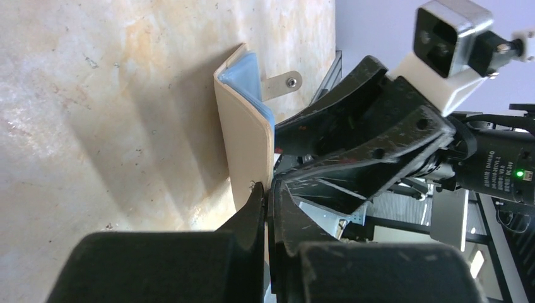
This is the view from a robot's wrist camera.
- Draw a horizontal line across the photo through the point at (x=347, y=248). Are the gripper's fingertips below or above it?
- above
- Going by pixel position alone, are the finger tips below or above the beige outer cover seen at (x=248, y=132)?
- below
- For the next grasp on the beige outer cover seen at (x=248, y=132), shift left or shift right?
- left
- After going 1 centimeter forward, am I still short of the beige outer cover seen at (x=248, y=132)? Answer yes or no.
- yes
